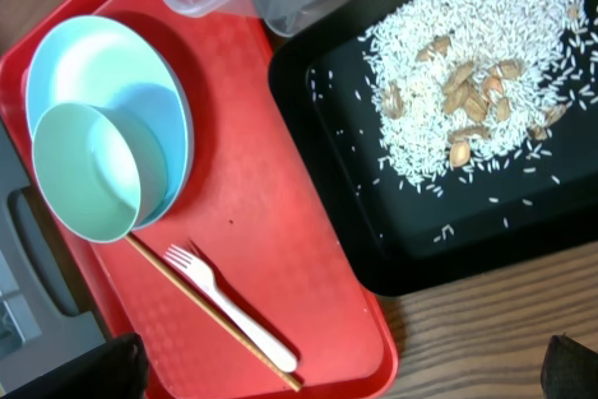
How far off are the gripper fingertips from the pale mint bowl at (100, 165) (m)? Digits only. 0.381
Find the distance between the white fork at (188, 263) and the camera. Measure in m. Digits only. 0.384
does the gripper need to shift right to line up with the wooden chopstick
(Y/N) N
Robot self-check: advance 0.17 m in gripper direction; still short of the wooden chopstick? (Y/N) Y
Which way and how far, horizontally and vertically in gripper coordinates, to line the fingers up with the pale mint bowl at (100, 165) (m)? left: 0.233; down: 0.058
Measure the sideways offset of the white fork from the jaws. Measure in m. left: 0.147
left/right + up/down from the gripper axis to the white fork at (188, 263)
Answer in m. left: 0.147; down: 0.139
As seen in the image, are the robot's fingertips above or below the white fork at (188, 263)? below
